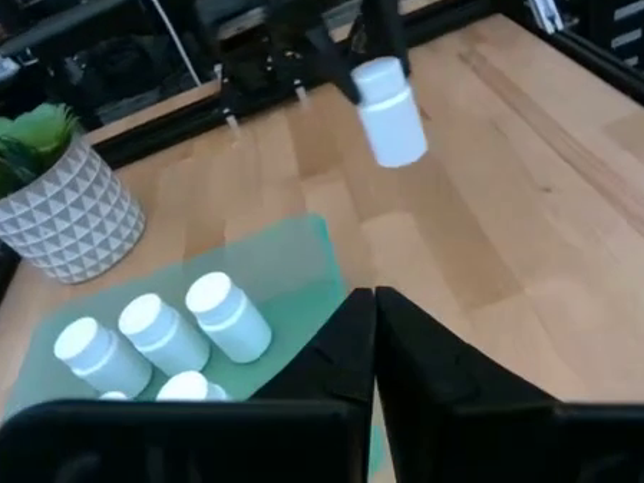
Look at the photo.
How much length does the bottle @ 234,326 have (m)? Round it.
The actual length of the bottle @ 234,326 is close to 0.08 m.
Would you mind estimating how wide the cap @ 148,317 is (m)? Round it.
The estimated width of the cap @ 148,317 is 0.04 m.
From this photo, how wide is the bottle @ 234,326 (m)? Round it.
Width-wise, the bottle @ 234,326 comes in at 0.04 m.
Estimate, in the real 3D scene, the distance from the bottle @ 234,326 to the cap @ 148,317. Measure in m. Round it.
The real-world distance between the bottle @ 234,326 and the cap @ 148,317 is approximately 0.06 m.
